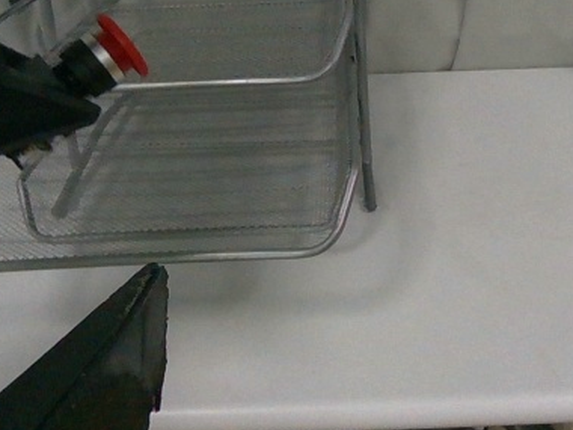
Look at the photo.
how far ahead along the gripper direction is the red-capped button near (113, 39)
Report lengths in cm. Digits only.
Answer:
20.6
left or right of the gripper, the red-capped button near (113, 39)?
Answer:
left
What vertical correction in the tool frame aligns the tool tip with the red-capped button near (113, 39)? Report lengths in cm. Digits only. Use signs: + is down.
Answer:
4.1
